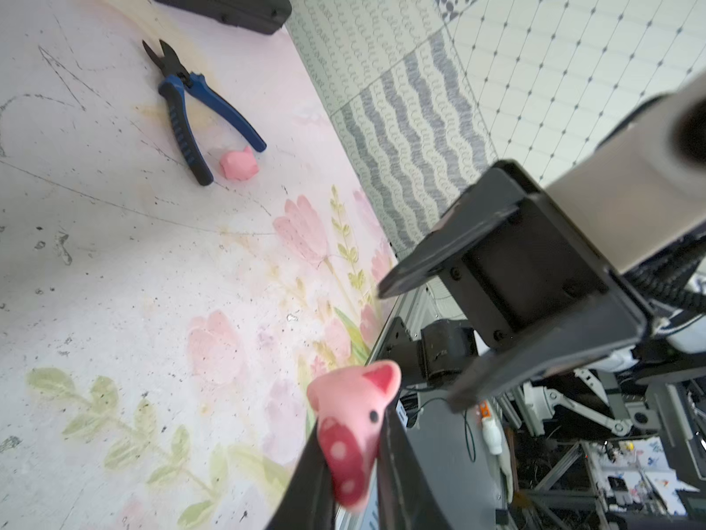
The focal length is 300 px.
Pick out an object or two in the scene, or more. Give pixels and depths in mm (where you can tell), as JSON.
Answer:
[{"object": "pig", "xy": [352, 426], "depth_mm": 76}, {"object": "case", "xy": [223, 13]}]

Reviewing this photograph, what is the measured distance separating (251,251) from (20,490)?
233 mm

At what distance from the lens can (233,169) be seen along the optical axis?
0.34 meters

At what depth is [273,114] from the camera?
0.47 m

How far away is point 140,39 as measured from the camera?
314 millimetres

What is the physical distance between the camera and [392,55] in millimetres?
603

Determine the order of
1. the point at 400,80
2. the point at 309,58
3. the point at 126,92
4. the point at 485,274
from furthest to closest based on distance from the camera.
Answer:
the point at 309,58 → the point at 400,80 → the point at 126,92 → the point at 485,274

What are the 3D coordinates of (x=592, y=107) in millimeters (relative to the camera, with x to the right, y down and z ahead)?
(421, -260, 510)

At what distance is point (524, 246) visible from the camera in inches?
5.67

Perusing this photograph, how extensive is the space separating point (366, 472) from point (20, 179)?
287 mm

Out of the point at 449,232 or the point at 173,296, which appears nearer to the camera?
the point at 449,232

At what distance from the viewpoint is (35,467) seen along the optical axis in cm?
17.6

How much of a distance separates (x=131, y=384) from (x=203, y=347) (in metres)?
0.06

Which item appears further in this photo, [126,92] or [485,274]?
[126,92]

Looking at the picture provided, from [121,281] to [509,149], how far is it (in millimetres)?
649

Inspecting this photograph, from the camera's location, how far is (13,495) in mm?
168

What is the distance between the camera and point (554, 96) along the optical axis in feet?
1.72

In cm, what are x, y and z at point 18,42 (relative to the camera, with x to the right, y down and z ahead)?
(-25.7, -16.0, 22.6)
